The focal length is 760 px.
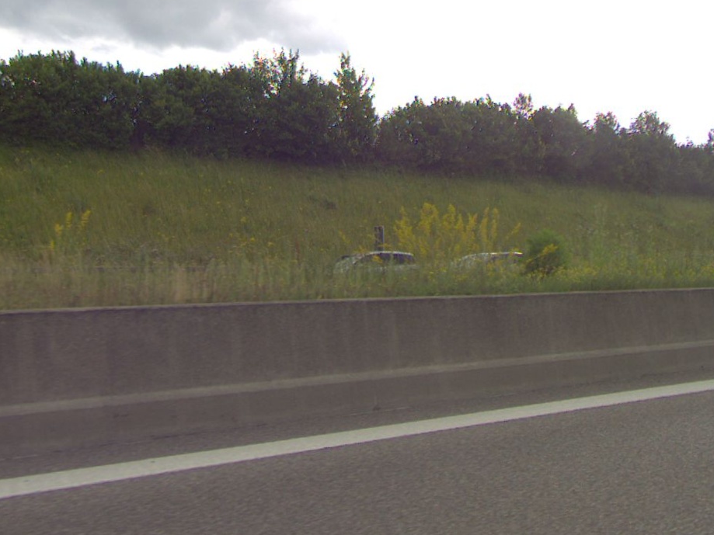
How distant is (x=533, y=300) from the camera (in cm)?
819

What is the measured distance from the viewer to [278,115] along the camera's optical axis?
47.1 meters

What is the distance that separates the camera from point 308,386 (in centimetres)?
635

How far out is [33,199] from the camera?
3372 centimetres

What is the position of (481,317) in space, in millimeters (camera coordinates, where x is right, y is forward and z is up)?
(1176, 7719, -459)

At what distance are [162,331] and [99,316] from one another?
536mm

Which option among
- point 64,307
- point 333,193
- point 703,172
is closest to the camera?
point 64,307

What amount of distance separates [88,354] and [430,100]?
55096 mm

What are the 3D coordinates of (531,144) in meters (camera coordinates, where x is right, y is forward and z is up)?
(14.14, 65.50, 9.81)

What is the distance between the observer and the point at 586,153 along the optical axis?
221ft

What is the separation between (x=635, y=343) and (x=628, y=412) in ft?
7.14

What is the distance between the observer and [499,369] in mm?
7732

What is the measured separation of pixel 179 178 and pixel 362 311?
35112mm

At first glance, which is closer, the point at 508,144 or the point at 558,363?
the point at 558,363

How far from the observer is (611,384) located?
8.19 metres

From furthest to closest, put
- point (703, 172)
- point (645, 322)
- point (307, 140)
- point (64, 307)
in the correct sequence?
point (703, 172) → point (307, 140) → point (645, 322) → point (64, 307)

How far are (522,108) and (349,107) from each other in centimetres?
2005

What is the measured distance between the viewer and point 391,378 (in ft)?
22.7

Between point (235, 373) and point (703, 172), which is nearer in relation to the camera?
point (235, 373)

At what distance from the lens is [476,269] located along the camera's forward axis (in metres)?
9.68

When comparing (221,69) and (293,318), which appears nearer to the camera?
(293,318)

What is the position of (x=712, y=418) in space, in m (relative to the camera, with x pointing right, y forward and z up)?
(2.94, 6.98, -1.20)

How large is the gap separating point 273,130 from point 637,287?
40.1 meters
